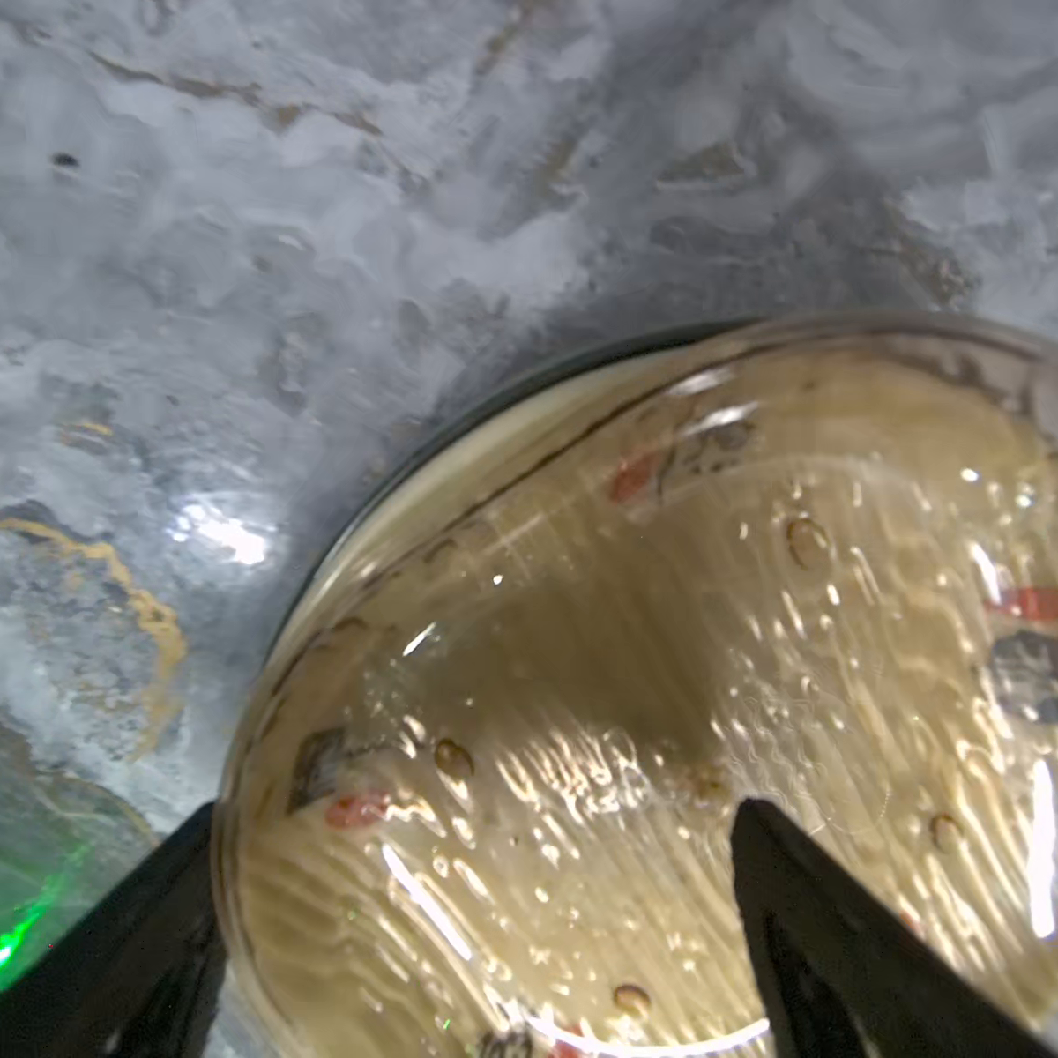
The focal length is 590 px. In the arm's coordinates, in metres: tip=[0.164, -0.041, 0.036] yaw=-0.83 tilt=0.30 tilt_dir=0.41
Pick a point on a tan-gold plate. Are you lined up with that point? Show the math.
Tan-gold plate: pixel (802, 596)
Spot straight below the gripper: (482, 808)
Error right in the image ≈ 0.054 m
Error up in the image ≈ 0.033 m
Image right, in the arm's axes = (cos(yaw), sin(yaw)) = (cos(-0.83), sin(-0.83)) = (0.675, -0.738)
Image up, in the arm's axes = (-sin(yaw), cos(yaw)) = (0.738, 0.675)
Move = error right × image right + error up × image up = 0.054 × (0.675, -0.738) + 0.033 × (0.738, 0.675) = (0.061, -0.018) m
Goal = tip + move = (0.164, -0.041) + (0.061, -0.018) = (0.225, -0.059) m
Distance to move = √(0.061² + (-0.018)²) = 0.064 m
Lined up (within 0.02 m)? 0.064 ≥ 0.02, so no
